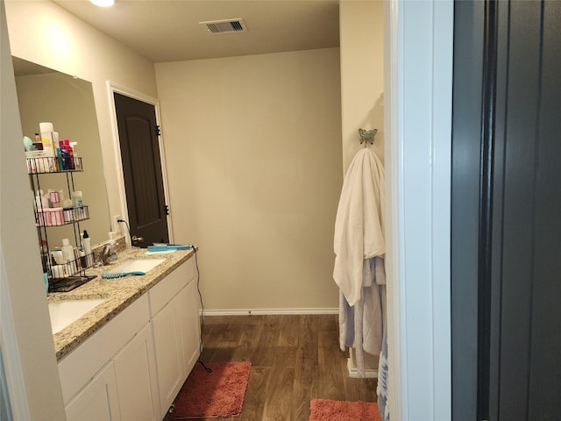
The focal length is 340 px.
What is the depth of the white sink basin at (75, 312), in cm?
168.8
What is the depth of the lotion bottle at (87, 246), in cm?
215.8
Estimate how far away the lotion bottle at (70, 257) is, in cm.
197.3
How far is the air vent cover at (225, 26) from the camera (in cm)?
254.9
